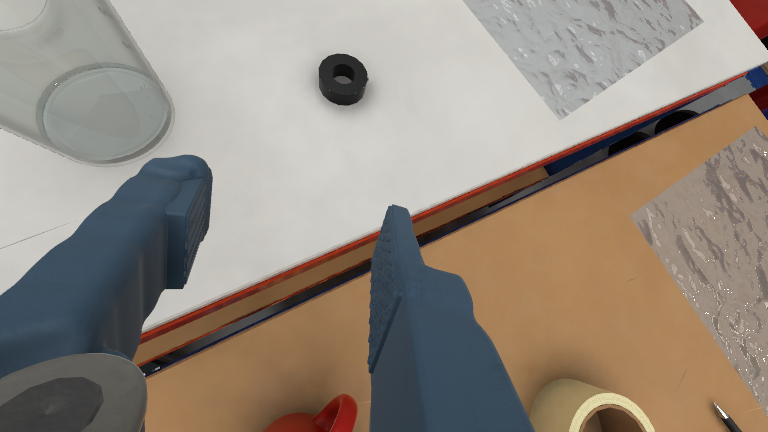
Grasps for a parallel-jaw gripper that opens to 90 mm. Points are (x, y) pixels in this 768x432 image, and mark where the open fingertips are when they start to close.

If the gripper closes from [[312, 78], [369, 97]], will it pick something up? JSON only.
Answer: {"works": true}

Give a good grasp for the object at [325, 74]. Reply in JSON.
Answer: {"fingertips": [[309, 77], [375, 88]]}

